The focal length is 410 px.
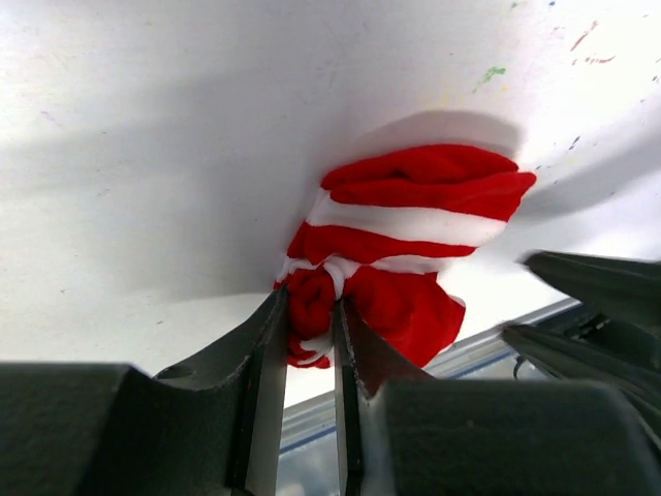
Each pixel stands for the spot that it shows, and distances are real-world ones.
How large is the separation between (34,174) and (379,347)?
0.08 metres

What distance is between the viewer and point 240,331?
100mm

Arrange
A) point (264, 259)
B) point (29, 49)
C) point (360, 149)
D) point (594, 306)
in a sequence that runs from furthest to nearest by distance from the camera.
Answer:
1. point (594, 306)
2. point (264, 259)
3. point (360, 149)
4. point (29, 49)

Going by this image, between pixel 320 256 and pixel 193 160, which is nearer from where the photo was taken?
pixel 193 160

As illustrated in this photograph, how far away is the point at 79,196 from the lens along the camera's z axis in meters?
0.09

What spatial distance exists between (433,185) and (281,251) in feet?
0.18

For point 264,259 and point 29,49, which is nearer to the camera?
point 29,49

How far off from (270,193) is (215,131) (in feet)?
0.09

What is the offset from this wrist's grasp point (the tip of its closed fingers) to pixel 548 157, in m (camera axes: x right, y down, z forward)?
(0.094, -0.055, 0.012)

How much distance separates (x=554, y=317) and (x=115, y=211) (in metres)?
0.37

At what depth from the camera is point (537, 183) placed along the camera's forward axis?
0.17 m

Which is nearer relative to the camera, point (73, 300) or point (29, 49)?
point (29, 49)

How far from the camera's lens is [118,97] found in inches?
3.14

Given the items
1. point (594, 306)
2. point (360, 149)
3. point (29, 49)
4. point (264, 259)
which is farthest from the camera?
point (594, 306)

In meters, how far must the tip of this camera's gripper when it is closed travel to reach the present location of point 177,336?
0.05

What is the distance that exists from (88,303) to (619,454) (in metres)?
0.13

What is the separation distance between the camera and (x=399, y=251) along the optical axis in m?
0.14

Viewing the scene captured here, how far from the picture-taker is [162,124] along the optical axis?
0.09 metres

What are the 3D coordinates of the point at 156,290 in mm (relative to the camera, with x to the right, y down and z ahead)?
(-55, 13, 128)

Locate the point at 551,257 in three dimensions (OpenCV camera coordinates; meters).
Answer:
(0.085, 0.003, 0.154)

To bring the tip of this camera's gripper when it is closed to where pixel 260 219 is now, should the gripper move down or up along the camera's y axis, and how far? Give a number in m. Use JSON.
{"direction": "up", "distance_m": 0.027}

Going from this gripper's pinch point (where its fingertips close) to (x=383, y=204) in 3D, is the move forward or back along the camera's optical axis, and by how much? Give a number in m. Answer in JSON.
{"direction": "back", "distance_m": 0.021}

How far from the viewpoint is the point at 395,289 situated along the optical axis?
148 millimetres

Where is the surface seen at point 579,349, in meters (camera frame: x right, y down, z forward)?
(0.086, 0.034, 0.137)

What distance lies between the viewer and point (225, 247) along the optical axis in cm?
12.6

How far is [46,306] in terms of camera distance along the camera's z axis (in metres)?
0.11
